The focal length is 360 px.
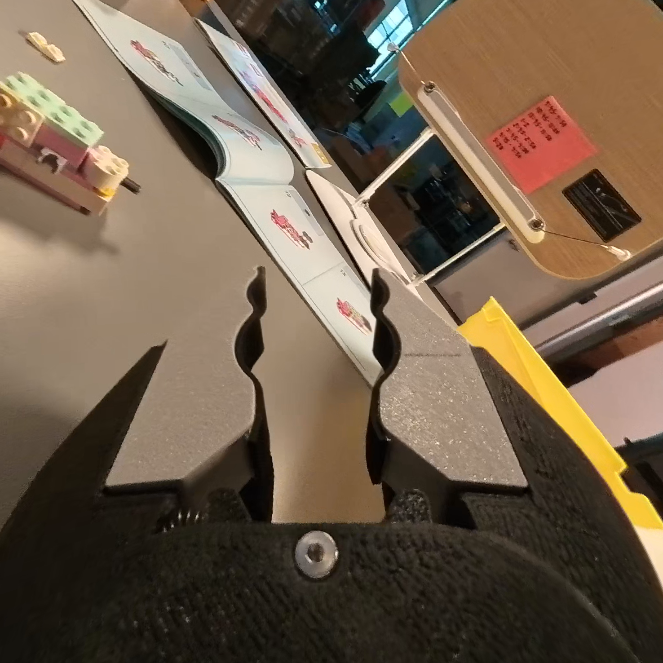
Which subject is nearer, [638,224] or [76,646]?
[76,646]

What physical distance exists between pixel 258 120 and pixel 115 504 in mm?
453

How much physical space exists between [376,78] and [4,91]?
5.656 metres

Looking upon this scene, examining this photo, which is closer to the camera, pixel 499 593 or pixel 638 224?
pixel 499 593

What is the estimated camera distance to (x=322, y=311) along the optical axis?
283mm

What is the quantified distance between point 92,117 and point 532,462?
10.32 inches

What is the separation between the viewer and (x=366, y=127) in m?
4.523

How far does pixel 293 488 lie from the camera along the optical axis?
173 millimetres

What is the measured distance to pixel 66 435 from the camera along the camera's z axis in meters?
0.114

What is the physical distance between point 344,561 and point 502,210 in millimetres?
418

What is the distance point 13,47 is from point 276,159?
0.194 meters

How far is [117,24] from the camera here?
0.897 ft

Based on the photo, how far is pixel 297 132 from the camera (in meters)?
0.506

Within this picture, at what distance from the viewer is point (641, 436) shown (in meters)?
4.016

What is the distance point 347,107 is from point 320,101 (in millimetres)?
456

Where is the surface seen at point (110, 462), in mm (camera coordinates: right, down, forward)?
(-41, 24, 67)

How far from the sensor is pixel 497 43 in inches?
15.15

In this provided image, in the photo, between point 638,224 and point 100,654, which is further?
point 638,224

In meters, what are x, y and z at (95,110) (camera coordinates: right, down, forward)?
(-0.141, -0.132, 0.201)

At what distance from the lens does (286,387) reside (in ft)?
0.677

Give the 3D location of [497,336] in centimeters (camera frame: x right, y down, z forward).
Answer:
(10.9, 0.2, 24.5)
